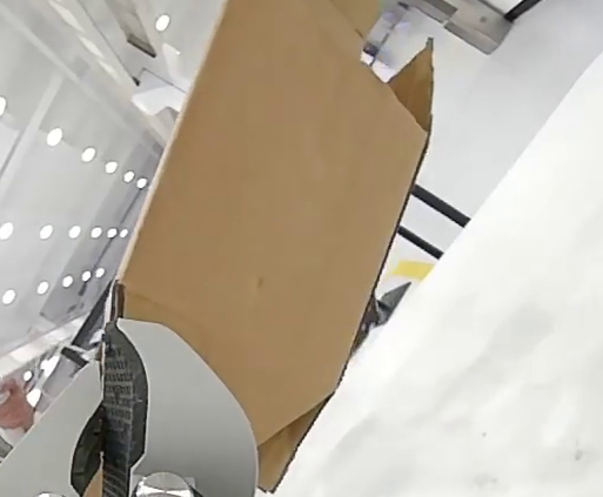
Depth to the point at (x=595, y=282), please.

Approx. 42.3 centimetres.

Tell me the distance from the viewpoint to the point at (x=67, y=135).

Approx. 547.7 centimetres.

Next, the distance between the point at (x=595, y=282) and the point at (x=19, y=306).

Approx. 576.5 centimetres.

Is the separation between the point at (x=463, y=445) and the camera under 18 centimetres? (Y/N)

N.

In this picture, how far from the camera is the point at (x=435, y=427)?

Approx. 47.4 centimetres.

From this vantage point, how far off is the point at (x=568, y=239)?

Approx. 50.1 centimetres.

